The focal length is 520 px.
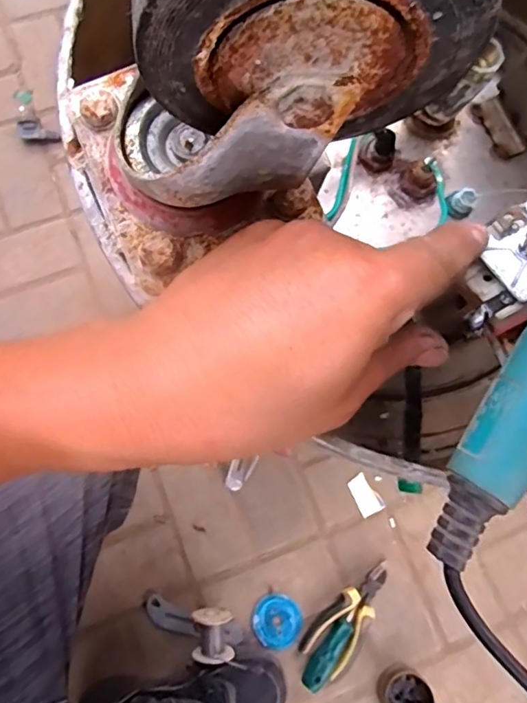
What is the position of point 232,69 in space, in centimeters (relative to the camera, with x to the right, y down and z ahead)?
(-0.9, -7.7, 13.5)

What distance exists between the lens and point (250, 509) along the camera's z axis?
780 mm

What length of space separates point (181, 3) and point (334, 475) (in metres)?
0.745

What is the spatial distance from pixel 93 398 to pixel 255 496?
2.153 feet

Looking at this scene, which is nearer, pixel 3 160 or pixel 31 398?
pixel 31 398

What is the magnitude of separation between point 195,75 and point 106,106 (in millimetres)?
84

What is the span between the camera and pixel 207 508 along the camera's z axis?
2.534 ft

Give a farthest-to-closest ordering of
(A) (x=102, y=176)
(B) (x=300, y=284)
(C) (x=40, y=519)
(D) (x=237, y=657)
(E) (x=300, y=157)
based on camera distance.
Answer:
(D) (x=237, y=657) → (C) (x=40, y=519) → (A) (x=102, y=176) → (E) (x=300, y=157) → (B) (x=300, y=284)

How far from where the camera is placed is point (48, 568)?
44.7 cm

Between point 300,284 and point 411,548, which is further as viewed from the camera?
point 411,548

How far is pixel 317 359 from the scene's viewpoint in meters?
0.152

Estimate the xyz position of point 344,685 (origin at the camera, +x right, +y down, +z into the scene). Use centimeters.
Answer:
(10.3, 44.2, 75.3)

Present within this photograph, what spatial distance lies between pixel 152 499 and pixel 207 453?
2.095 feet

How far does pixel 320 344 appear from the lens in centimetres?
15.0

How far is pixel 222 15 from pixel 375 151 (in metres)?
0.249

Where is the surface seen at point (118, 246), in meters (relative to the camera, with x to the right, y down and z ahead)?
(-0.062, -0.045, 0.213)

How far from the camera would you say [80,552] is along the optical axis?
0.475 meters

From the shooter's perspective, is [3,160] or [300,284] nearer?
[300,284]

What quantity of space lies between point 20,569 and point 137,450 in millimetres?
355

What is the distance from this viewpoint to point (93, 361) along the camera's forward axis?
0.164m

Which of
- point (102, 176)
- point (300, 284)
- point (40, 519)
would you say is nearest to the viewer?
point (300, 284)

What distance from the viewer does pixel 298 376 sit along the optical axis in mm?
154

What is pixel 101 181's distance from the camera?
215mm
